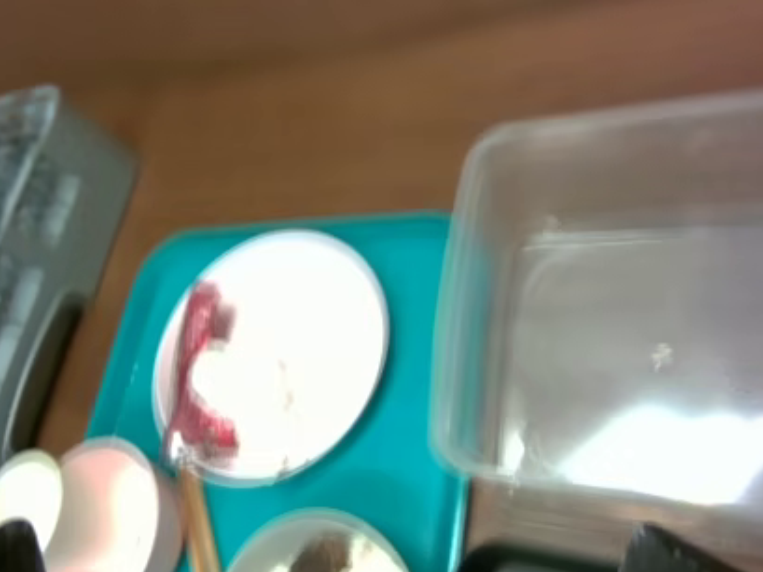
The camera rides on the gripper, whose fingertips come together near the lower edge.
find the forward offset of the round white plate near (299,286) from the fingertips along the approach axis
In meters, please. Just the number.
0.361
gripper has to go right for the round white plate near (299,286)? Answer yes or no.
no
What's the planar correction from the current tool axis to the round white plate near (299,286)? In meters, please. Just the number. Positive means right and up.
(-0.025, -0.087)
